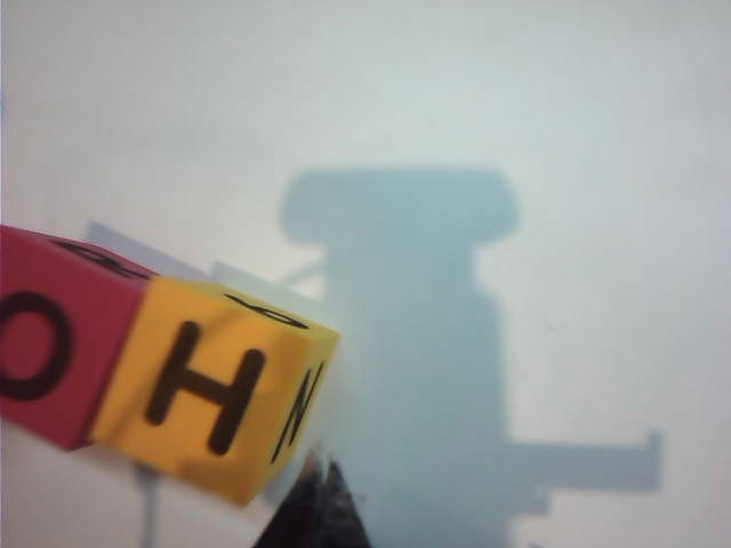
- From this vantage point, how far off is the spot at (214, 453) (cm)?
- Roughly 13.9cm
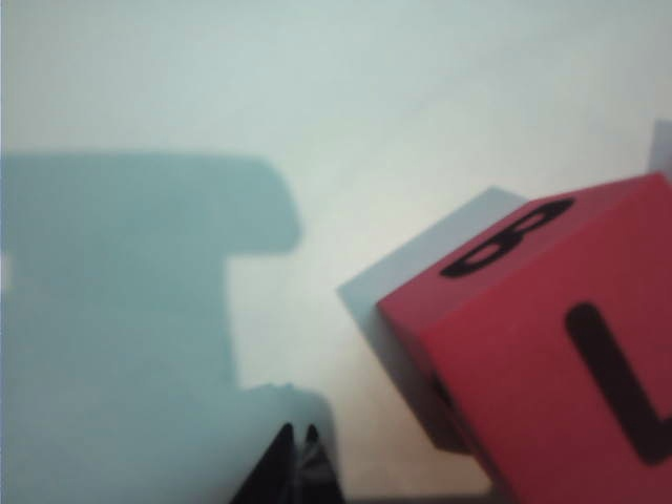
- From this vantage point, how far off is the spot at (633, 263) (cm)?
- Roughly 8.0cm
